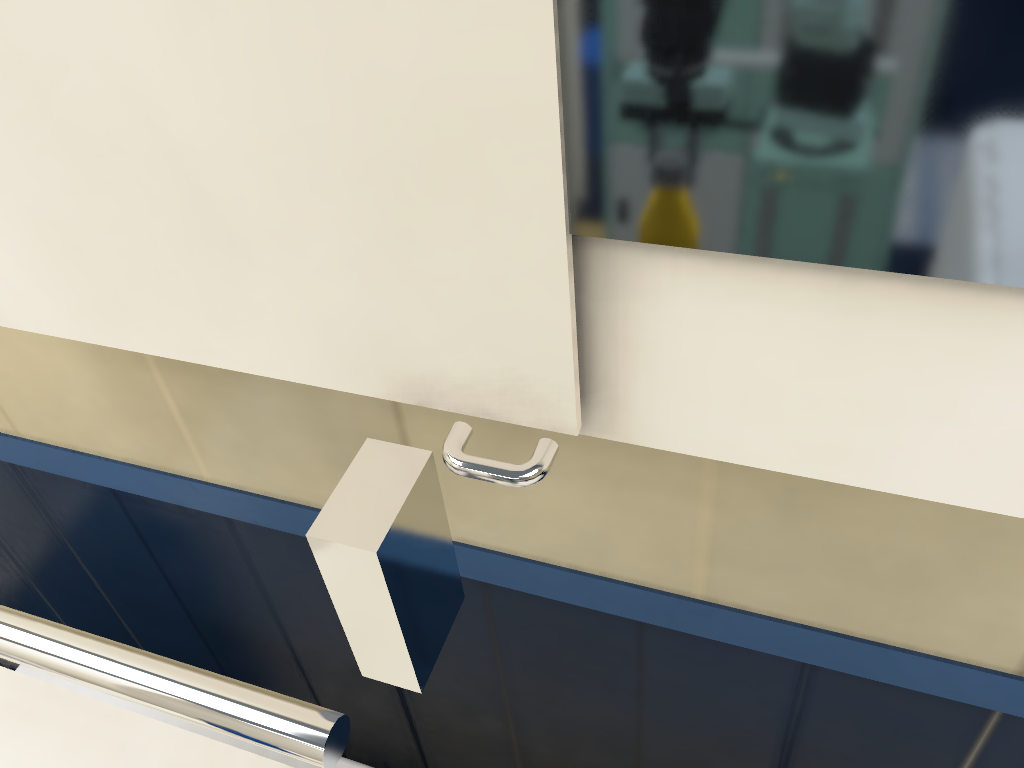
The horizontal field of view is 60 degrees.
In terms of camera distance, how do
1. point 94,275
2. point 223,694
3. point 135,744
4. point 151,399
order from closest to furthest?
point 223,694, point 94,275, point 135,744, point 151,399

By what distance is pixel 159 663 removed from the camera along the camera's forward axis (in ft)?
1.485

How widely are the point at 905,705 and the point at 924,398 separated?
2.022 feet

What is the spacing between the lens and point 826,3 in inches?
11.99

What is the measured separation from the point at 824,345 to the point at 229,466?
0.796 meters

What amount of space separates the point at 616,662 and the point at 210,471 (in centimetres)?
53.8

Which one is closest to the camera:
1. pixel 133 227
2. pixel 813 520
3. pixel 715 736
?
pixel 133 227

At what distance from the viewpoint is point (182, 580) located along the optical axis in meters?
1.311

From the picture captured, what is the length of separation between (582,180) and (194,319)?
277 mm

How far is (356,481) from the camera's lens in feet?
1.534

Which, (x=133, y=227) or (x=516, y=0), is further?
(x=133, y=227)

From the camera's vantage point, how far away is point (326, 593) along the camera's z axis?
3.865 ft

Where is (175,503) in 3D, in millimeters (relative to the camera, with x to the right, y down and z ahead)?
(-437, 155, 1140)

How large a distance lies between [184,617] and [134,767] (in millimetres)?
759

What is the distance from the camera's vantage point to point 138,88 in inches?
16.91

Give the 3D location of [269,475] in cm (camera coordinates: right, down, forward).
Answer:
(-28.2, 10.7, 102.3)

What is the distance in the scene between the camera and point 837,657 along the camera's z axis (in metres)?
0.878

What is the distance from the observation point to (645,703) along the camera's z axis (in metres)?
1.084

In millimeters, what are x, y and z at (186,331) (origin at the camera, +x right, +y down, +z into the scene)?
(-204, -33, 550)

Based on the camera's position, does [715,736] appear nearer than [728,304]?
No

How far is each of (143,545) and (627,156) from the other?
112.5cm

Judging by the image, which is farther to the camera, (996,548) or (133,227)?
(996,548)

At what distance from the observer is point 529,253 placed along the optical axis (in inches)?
16.37
